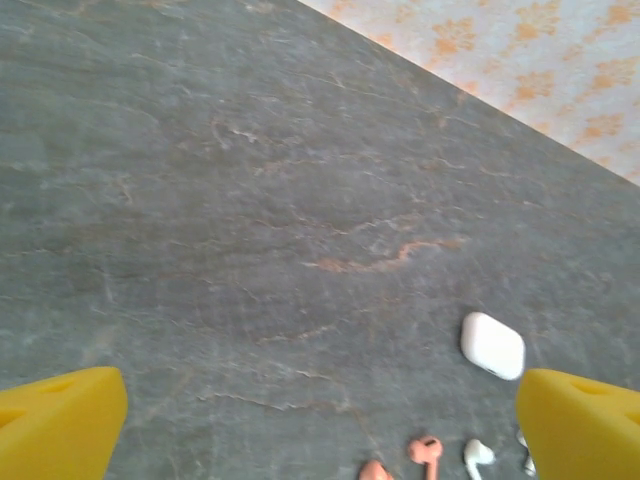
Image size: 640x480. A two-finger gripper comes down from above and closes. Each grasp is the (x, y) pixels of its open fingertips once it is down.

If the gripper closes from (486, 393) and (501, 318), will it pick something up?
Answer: Yes

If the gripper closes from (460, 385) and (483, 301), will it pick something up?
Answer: Yes

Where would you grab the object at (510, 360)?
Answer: [[459, 382], [492, 307]]

